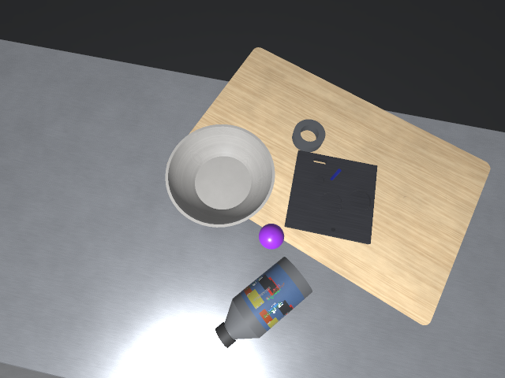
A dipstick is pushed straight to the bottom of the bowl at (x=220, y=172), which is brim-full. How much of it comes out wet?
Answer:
Approx. 4.6 centimeters.
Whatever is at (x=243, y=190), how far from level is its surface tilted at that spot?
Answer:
Approx. 0 degrees.
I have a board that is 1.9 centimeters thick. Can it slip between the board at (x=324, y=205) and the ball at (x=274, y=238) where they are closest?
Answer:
No.
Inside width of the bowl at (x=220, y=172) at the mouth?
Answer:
Approx. 16.0 centimeters.
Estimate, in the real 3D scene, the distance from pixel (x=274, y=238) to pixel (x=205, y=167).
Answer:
Approx. 17.1 centimeters.
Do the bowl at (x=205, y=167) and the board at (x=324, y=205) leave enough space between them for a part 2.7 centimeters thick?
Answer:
Yes.
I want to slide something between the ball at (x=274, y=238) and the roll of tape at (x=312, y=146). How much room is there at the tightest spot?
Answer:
Approx. 14.5 centimeters.
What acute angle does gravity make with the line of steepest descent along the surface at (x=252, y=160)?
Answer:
Approx. 41 degrees.
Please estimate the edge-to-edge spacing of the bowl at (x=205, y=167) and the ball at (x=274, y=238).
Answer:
Approx. 2.8 centimeters.
